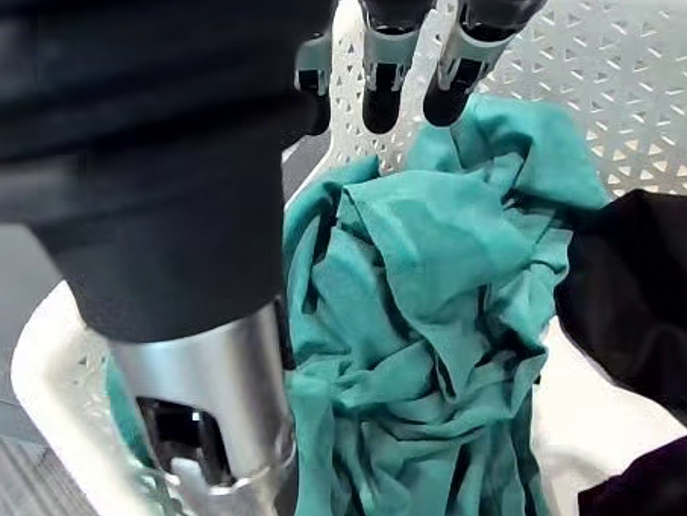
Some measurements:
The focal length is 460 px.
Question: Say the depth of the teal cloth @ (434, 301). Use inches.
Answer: 8.8 in

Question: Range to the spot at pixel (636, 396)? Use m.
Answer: 0.236 m

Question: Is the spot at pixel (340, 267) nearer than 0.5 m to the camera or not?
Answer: Yes

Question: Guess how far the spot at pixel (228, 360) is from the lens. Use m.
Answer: 0.061 m

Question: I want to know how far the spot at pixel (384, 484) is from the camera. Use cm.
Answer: 19.4 cm

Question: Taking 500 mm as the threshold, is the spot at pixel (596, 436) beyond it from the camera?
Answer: No

